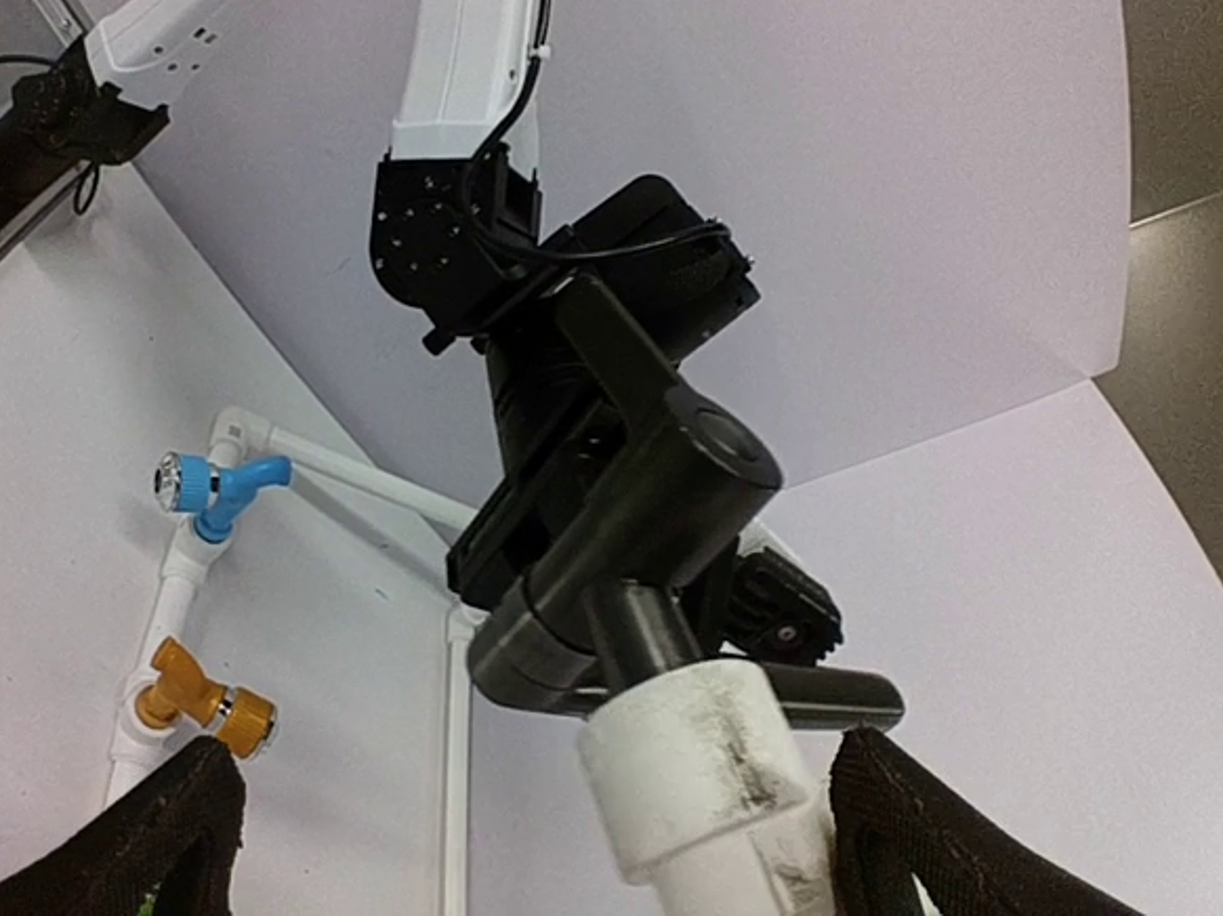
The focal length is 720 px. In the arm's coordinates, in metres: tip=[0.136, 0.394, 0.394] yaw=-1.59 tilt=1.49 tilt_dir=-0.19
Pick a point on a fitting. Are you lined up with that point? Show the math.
Fitting: pixel (721, 790)
Where the gripper would land, going straight down: left of the image
Gap right in the image ≈ 0.018 m
Gap up in the image ≈ -0.001 m
Image right, in the arm's axes = (cos(yaw), sin(yaw)) = (cos(-1.59), sin(-1.59)) = (-0.019, -1.000)
Image up, in the arm's axes = (-sin(yaw), cos(yaw)) = (1.000, -0.019)
Move = gap right × image right + gap up × image up = 0.018 × (-0.019, -1.000) + (-0.001) × (1.000, -0.019) = (-0.001, -0.018) m
Goal = tip + move = (0.136, 0.394) + (-0.001, -0.018) = (0.135, 0.376) m
Length of the move = √((-0.001)² + (-0.018)²) = 0.018 m
Lined up (within 0.02 m)? 0.018 < 0.02, so yes
